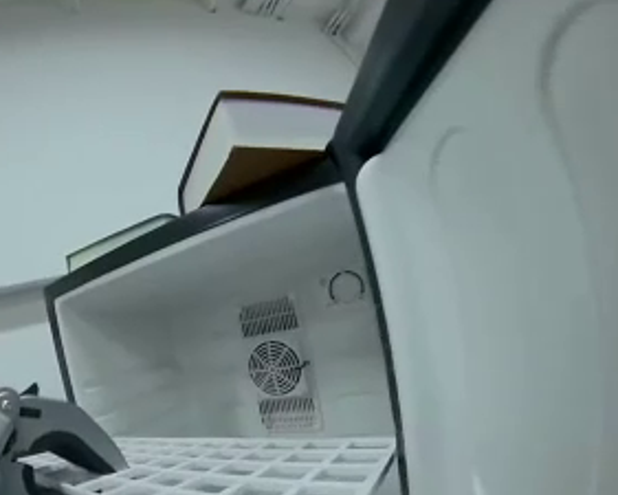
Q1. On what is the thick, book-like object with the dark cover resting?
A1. It is resting on top of the refrigerator.

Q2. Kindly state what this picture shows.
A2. This picture shows a tilted, close view into an empty-looking small refrigerator with its door open, with part of a gripper at the edge of the frame.

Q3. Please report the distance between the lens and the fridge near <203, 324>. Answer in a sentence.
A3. The depth of the fridge near <203, 324> is 498 mm.

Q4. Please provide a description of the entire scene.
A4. The photo shows an open compact refrigerator with a white interior, viewed from a low and tilted angle. A round vent grille and a dial are visible on its back wall, and a white grid shelf is inside. Book-like objects rest on top, the open door is at the right, and part of a gripper appears at the lower left.

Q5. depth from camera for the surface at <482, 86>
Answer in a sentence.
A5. Seen from the camera, the surface at <482, 86> lies at a depth of 94 mm.

